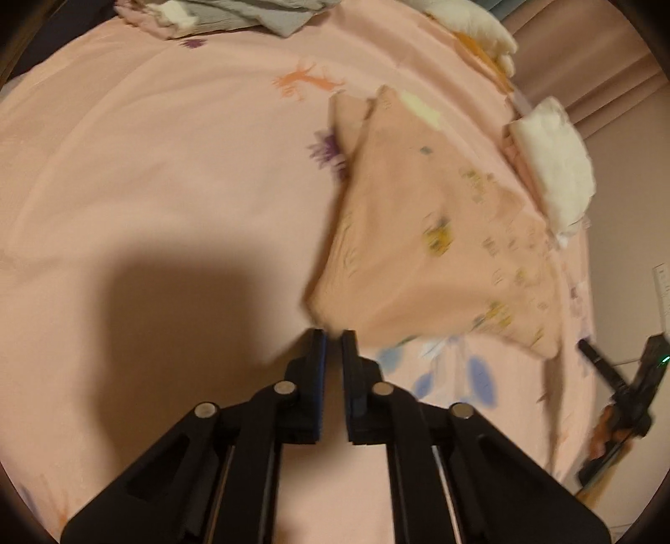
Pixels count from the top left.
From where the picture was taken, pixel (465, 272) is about 16.4 cm away.
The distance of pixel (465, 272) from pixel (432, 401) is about 8.9 cm.
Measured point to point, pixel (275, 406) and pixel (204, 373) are 3.9 cm apart.
